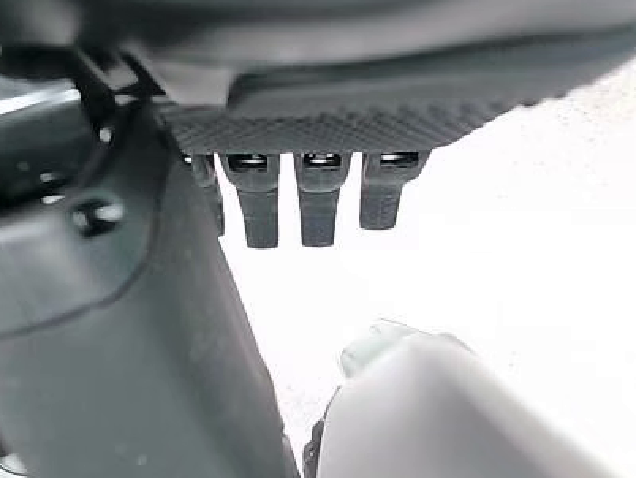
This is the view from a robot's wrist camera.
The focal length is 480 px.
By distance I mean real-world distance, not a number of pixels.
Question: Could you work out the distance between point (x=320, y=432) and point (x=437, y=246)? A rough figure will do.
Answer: roughly 37 centimeters

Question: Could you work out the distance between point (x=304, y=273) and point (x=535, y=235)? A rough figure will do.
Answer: roughly 22 centimeters

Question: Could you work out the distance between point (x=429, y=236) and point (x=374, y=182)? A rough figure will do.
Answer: roughly 34 centimeters

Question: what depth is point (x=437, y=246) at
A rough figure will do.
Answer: I'd say 48 centimeters.

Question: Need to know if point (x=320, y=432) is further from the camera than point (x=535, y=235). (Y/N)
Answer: N.

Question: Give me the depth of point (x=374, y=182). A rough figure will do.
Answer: Close to 15 centimeters.

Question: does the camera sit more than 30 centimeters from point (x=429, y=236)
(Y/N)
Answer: Y.

